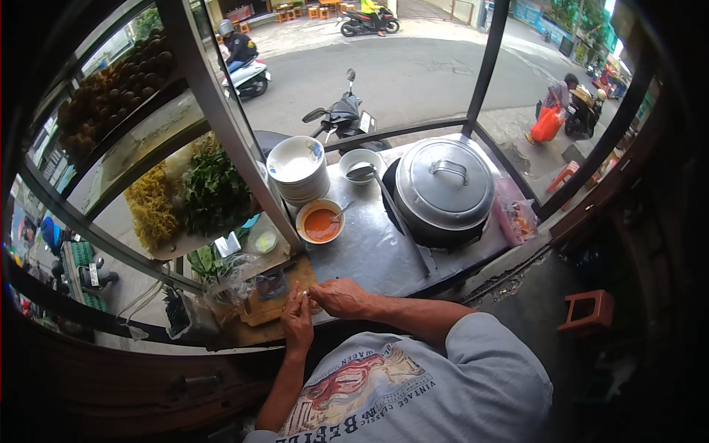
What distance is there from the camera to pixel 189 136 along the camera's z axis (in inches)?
9.74

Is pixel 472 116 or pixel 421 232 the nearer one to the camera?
pixel 421 232

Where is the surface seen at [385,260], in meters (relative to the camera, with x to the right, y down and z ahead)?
(0.100, 0.137, 0.682)

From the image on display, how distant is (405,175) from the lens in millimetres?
707

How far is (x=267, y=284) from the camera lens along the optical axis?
633 millimetres

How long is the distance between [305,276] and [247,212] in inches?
11.65

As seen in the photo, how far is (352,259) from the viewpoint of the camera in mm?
696

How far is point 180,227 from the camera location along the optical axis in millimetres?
427

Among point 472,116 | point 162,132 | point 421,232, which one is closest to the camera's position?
point 162,132

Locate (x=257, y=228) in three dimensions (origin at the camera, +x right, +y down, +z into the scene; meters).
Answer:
(-0.316, 0.043, 0.708)

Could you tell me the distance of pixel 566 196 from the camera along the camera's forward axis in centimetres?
47.8

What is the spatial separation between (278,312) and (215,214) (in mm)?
348

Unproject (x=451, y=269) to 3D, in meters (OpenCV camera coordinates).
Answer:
(0.314, 0.171, 0.660)

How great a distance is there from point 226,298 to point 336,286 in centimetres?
40.4

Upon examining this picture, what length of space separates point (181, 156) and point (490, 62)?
102.6 centimetres

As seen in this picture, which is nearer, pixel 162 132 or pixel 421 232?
pixel 162 132

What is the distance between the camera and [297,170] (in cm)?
64.0

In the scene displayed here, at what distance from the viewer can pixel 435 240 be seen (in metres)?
0.699

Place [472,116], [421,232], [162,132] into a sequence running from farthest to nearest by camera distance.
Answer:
[472,116] → [421,232] → [162,132]

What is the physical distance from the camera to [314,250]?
0.733 metres

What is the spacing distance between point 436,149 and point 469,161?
120mm

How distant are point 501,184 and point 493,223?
0.155 metres
